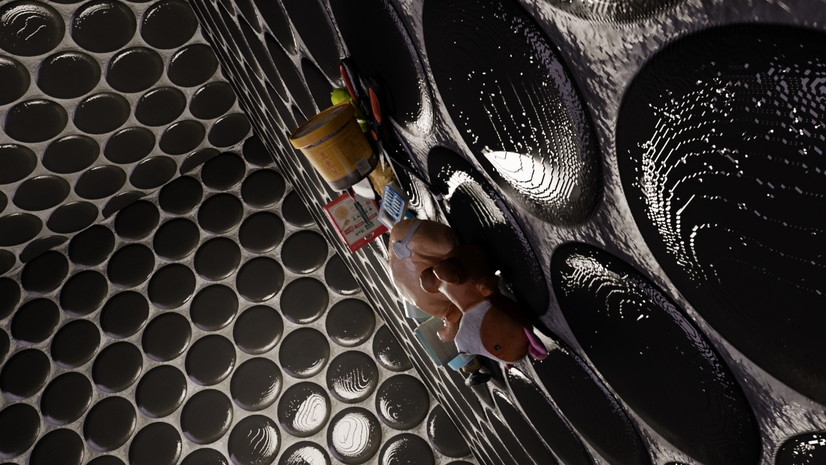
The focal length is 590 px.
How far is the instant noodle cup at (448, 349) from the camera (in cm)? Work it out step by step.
Edges: (420, 323), (462, 367)
Real size parallel to the image plane ≈ 12.9 cm
Size in pixels = √((462 - 420)² + (367 - 323)²) = 61 px
Distance = focal length × real size / size in pixels = 590 × 12.9 / 61 = 124.8 cm
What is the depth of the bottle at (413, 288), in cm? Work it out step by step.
Edges: (453, 233), (452, 323)
Real size parallel to the image plane ≈ 16.5 cm
Size in pixels = √((453 - 452)² + (323 - 233)²) = 90 px
Distance = focal length × real size / size in pixels = 590 × 16.5 / 90 = 108.2 cm
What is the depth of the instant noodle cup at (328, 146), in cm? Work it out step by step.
Edges: (315, 114), (357, 183)
Real size parallel to the image plane ≈ 13.4 cm
Size in pixels = √((357 - 315)² + (183 - 114)²) = 81 px
Distance = focal length × real size / size in pixels = 590 × 13.4 / 81 = 97.6 cm
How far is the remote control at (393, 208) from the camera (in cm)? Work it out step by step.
Edges: (399, 185), (388, 229)
Real size parallel to the image plane ≈ 8.1 cm
Size in pixels = √((399 - 388)² + (229 - 185)²) = 45 px
Distance = focal length × real size / size in pixels = 590 × 8.1 / 45 = 106.2 cm
